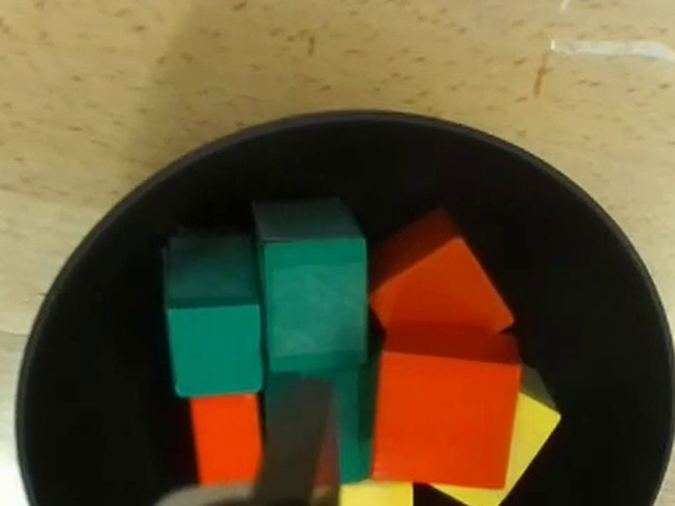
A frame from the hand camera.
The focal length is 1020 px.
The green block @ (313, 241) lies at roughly 26.3 cm from the camera.
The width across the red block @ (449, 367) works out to 3.7 cm.
